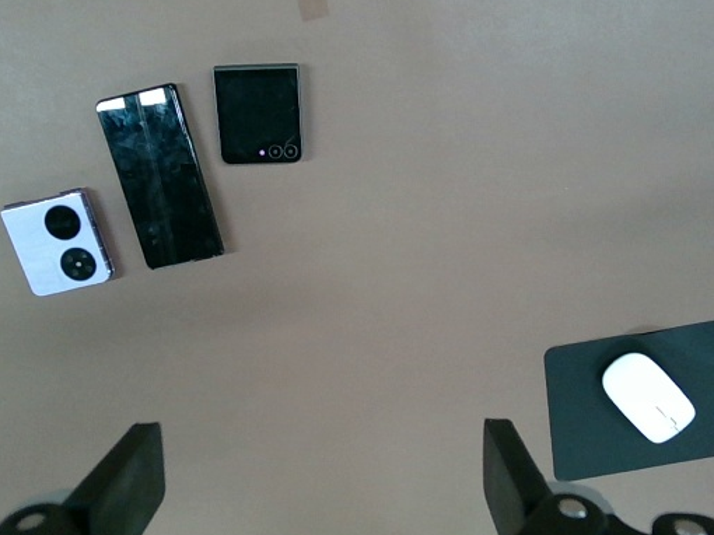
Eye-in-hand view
[request] Should the gripper go up or down in the onboard camera view so it's aimed squarely at the phone at x=146, y=128?
[A] up [B] down
[reply] A
[request] how far ahead along the gripper direction is the phone at x=146, y=128
[A] 0.316 m [B] 0.199 m
[reply] A
[request] My fingers vs the phone at x=146, y=128: how far apart, left to right?
[A] right: 0.176 m [B] left: 0.176 m
[reply] B
